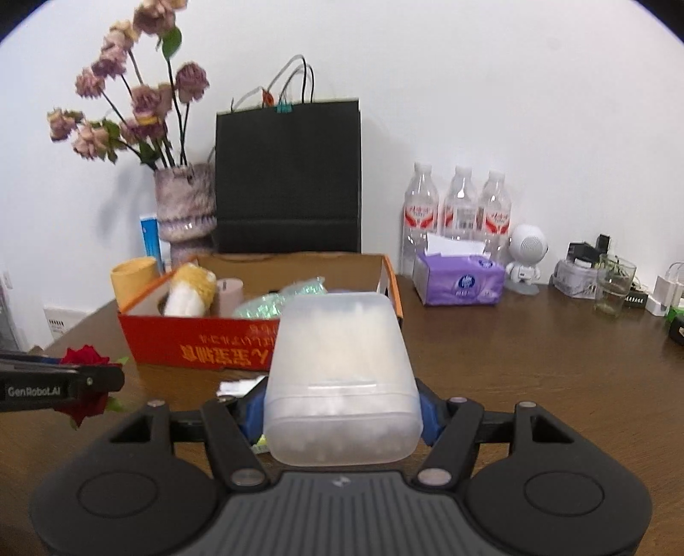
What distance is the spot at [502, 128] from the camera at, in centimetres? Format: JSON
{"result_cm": 49.6}
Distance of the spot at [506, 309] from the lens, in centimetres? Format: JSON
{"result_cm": 48.4}
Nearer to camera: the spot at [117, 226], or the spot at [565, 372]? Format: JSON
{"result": "spot at [565, 372]"}
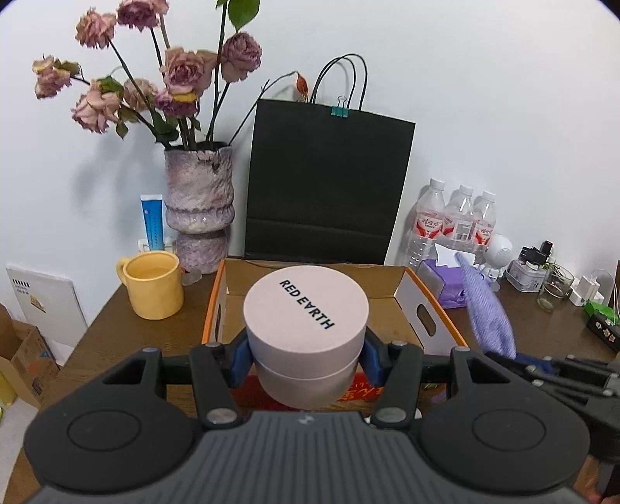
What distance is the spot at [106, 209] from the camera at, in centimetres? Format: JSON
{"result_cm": 57.8}
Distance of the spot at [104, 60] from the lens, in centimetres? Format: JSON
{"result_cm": 40.1}
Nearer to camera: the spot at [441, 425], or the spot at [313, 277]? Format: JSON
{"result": "spot at [441, 425]"}
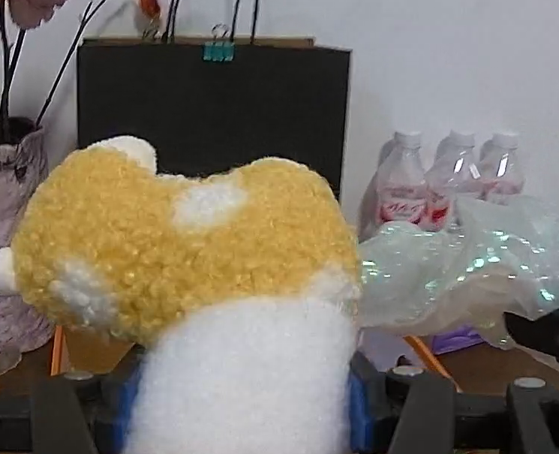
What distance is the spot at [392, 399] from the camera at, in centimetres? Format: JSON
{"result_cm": 10.9}
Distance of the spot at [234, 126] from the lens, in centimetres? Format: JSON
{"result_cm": 51.0}
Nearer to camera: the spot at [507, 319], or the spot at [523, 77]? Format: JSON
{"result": "spot at [507, 319]"}
